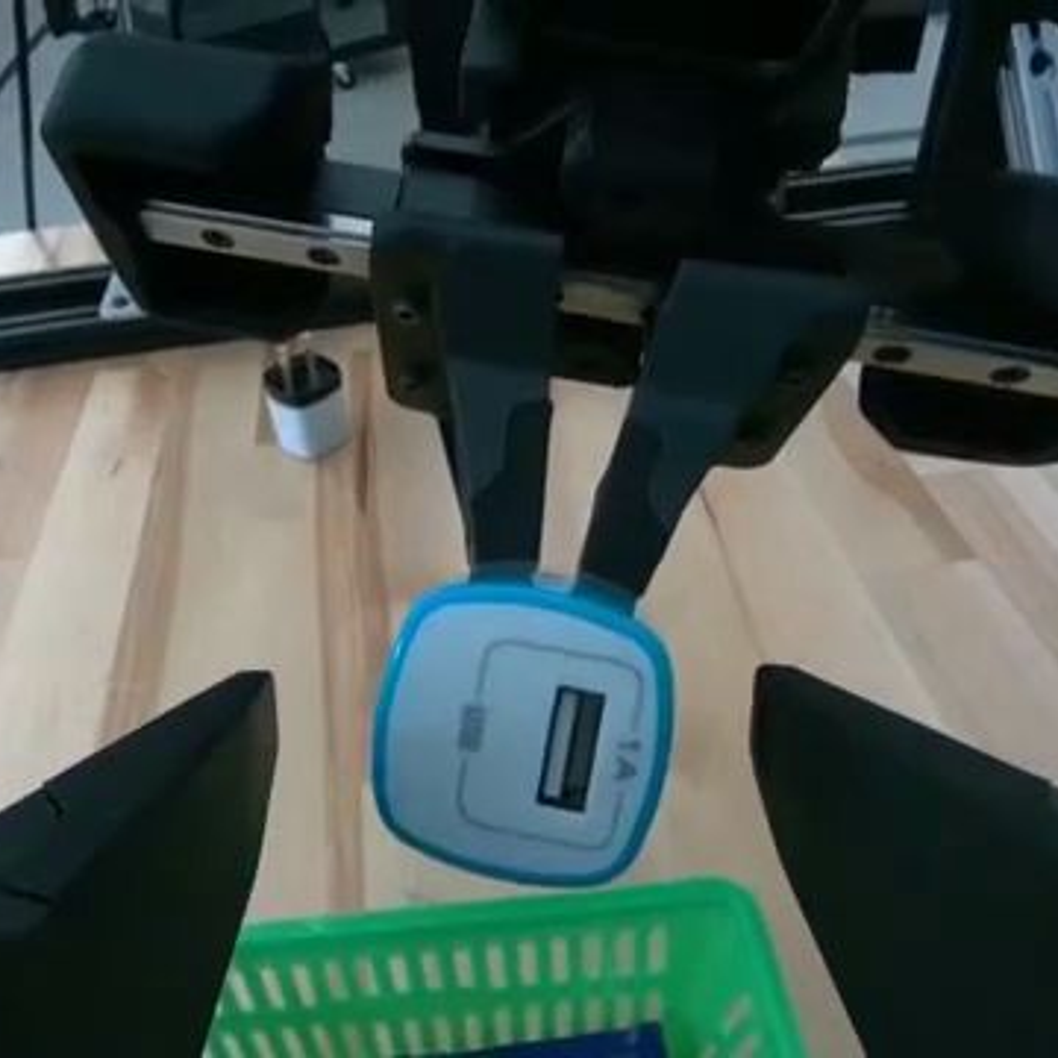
Operator: Determine whether the white charger at (524, 703) is wider than 6.4 cm.
Robot: No.
Operator: Which one is more in the foreground, the green basket at (454, 980) or the white charger at (524, 703)?
Robot: white charger
